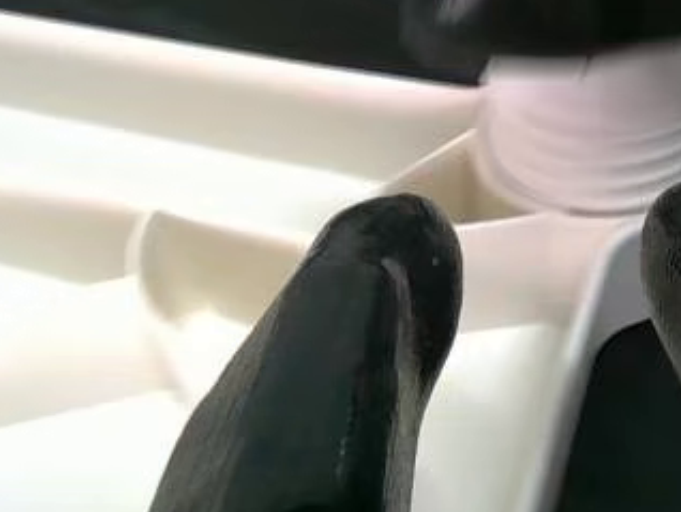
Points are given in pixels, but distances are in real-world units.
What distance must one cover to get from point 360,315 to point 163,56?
0.186 metres

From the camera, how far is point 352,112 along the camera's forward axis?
22.5cm

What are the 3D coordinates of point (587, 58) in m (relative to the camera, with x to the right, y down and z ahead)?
(0.034, -0.027, 0.116)

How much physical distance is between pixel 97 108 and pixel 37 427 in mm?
107

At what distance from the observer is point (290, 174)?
232mm

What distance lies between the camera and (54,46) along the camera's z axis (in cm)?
25.4

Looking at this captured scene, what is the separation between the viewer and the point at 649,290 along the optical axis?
9.6 cm

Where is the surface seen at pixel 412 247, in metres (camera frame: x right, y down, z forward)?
(0.007, -0.001, 0.085)

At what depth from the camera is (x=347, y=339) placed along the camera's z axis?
7.0cm

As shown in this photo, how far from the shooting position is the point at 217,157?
0.240 meters

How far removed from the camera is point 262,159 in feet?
0.777

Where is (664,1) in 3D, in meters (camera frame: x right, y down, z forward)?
(0.043, -0.034, 0.109)

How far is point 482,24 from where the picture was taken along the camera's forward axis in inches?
4.55

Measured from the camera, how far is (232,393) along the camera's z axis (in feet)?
0.232
